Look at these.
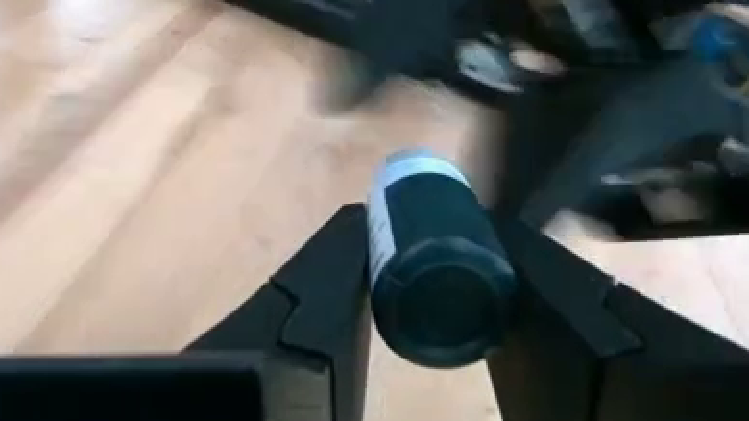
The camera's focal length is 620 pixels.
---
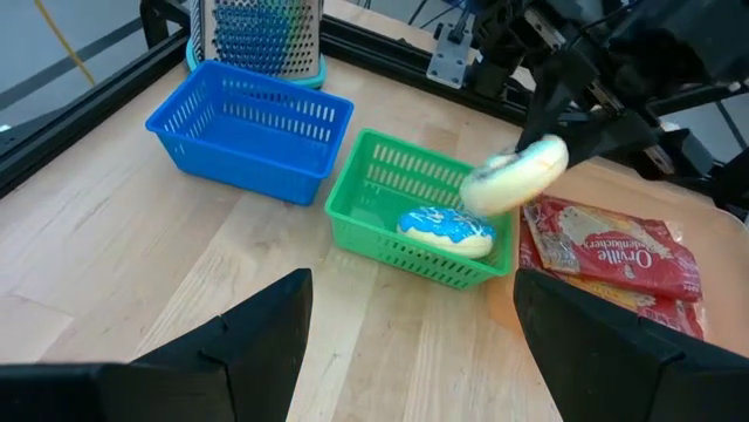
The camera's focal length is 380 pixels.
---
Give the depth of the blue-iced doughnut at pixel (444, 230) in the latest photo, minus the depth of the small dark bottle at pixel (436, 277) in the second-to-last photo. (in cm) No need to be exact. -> 22 cm
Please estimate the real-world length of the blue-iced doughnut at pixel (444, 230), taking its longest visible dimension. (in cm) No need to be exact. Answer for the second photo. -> 8 cm
